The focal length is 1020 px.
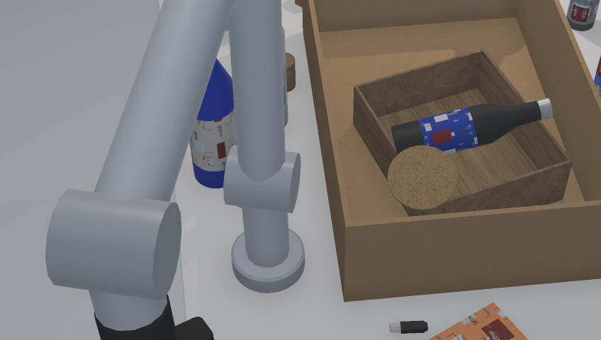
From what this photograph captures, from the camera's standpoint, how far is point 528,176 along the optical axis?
1.495m

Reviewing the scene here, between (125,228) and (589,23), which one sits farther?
(589,23)

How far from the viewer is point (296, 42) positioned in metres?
1.843

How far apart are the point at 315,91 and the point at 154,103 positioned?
81.2 cm

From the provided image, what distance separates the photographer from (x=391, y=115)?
170.4cm

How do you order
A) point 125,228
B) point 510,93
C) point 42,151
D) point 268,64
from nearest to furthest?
1. point 125,228
2. point 268,64
3. point 510,93
4. point 42,151

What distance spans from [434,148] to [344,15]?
1.500ft

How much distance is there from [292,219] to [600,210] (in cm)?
46.1

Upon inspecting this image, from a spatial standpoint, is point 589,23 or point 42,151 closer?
point 589,23

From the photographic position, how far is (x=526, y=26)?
5.927ft

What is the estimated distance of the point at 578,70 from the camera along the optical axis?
1.550m

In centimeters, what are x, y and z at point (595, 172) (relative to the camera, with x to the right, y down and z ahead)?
(43.8, 0.4, 151.3)

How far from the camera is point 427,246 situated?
1382 millimetres

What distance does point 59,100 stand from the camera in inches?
115.64

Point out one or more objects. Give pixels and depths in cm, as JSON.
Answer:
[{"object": "plug", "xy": [409, 327], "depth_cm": 141.4}, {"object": "coaster", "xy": [422, 177], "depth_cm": 144.9}]

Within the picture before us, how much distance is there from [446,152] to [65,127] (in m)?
1.633

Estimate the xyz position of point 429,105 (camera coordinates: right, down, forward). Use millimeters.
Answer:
(218, -108, 1717)

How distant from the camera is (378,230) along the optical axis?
1.346 metres
